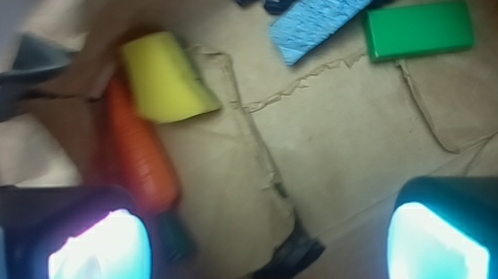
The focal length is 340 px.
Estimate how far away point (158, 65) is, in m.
0.196
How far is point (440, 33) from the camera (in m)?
0.194
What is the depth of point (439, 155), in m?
0.203
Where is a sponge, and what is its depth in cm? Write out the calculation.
Pixel: (170, 94)
Opposite edges: (156, 32), (182, 119)
Span in the image = √((182 - 156)² + (119 - 32)²) = 91 px
Actual span ≈ 5.4 cm
Distance from the camera = focal length × actual span / span in the image = 340 × 5.4 / 91 = 20.2 cm
